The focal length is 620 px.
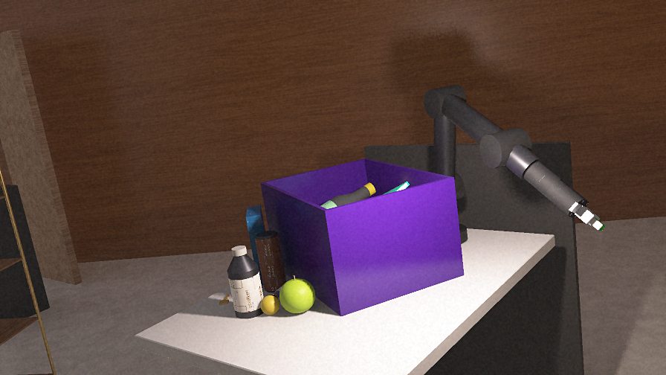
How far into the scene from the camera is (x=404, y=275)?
127.7 centimetres

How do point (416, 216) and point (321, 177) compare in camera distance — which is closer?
point (416, 216)

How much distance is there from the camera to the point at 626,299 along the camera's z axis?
2581 mm

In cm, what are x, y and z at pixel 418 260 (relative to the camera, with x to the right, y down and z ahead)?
(17.8, 15.3, 128.5)

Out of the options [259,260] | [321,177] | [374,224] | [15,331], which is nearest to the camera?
[374,224]

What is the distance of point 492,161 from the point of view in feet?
3.97

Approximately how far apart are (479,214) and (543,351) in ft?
1.39

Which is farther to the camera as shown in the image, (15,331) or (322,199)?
(15,331)

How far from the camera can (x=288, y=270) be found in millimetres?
1490

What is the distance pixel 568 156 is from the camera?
5.063ft

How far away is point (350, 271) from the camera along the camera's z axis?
1221 millimetres

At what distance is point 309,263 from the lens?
133.2cm

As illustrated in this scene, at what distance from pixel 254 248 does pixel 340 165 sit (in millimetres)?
332

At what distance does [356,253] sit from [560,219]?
66.4cm

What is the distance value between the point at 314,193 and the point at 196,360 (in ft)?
1.87

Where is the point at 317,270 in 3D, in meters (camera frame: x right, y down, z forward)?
(-0.032, 0.174, 1.293)

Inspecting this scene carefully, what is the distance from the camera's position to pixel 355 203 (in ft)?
3.95
